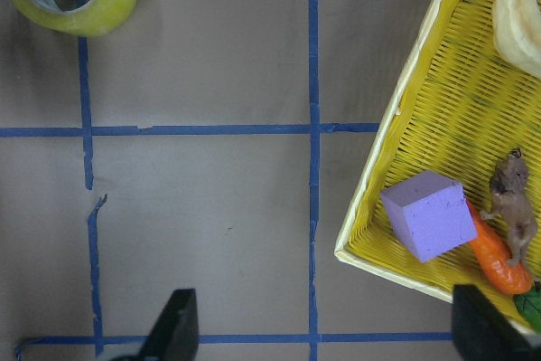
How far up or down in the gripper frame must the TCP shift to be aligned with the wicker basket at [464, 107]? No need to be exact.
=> 3 inches up
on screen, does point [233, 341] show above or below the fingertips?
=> below
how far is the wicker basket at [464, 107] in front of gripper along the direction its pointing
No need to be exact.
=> 12 inches
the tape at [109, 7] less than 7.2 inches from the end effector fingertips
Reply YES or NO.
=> NO
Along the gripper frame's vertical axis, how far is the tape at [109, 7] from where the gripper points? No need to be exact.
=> 6 inches up
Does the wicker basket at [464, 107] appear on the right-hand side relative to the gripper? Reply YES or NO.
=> YES
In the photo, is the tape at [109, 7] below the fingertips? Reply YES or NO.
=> NO
